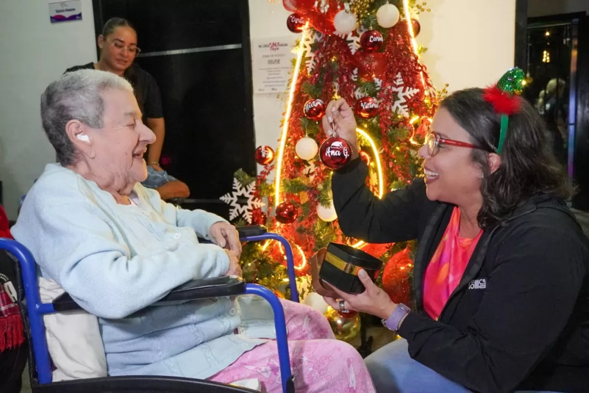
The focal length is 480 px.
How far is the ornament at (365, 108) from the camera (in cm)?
222.9
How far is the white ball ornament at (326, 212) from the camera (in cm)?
234.0
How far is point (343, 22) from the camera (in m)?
2.178
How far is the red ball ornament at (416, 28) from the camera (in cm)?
247.3
